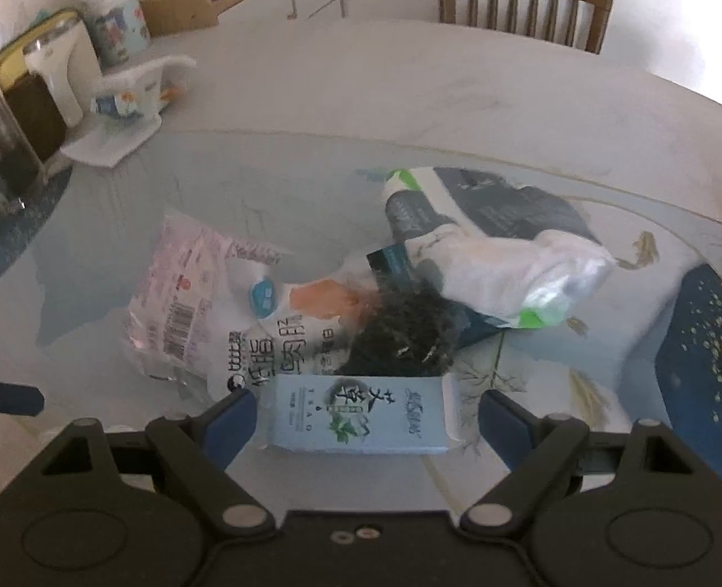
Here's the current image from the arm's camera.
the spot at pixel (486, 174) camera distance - 21.7 cm
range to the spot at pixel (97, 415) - 19.9 cm
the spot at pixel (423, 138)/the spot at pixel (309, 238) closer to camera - the spot at pixel (309, 238)
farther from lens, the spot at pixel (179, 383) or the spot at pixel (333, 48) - the spot at pixel (333, 48)
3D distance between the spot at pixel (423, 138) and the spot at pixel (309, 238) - 13.3 cm
